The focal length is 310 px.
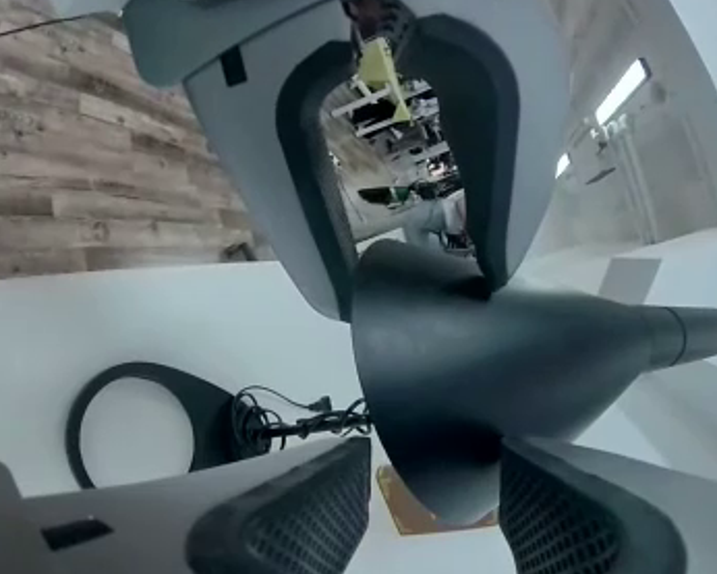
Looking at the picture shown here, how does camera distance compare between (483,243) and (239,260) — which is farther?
(239,260)

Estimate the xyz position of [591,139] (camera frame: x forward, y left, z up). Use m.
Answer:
(2.810, -2.639, 1.769)

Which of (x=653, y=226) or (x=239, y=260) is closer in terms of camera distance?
(x=239, y=260)

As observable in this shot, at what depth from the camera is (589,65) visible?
3.01m

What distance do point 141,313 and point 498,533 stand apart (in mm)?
650

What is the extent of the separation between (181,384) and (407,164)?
18.504 ft

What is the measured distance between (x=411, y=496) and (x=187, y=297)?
513 millimetres

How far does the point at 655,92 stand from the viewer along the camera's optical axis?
1.61m

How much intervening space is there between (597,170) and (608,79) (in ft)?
4.26

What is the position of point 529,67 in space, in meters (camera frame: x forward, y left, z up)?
(0.090, -0.059, 0.082)

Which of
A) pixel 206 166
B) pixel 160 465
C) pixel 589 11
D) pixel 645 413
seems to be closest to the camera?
pixel 160 465

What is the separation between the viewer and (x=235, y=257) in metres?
1.43

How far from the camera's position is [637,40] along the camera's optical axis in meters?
1.84

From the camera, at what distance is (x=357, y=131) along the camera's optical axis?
415.6 centimetres

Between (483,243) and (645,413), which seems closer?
(483,243)

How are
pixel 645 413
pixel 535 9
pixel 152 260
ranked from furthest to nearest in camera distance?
pixel 152 260
pixel 645 413
pixel 535 9

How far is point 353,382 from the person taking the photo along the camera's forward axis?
61.3 centimetres

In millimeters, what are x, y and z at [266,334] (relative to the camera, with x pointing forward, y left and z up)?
(446, 130, -66)

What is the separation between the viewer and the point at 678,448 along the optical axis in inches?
15.45

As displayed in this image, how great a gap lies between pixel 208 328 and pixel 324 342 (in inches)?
9.41

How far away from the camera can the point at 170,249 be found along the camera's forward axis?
1.16m

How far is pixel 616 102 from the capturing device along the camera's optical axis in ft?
6.86

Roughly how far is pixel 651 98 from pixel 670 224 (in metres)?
1.21
